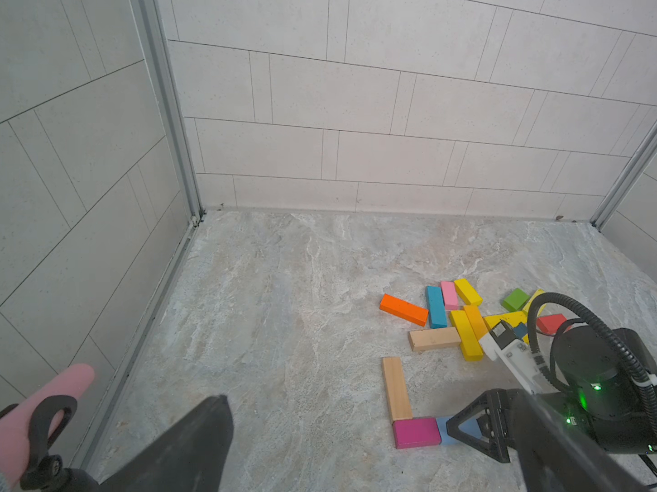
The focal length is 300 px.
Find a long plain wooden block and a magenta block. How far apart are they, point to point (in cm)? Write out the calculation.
Long plain wooden block: at (441, 338), depth: about 51.2 cm
Magenta block: at (417, 432), depth: about 39.8 cm
Difference in the image plane: about 9.7 cm
Depth difference = 51.2 - 39.8 = 11.4 cm
Distance = sqrt(difference in the image plane^2 + depth difference^2) = sqrt(9.7^2 + 11.4^2) = 15.0 cm
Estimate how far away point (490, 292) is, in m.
0.63
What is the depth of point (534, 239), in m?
0.80
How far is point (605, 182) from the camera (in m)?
0.89
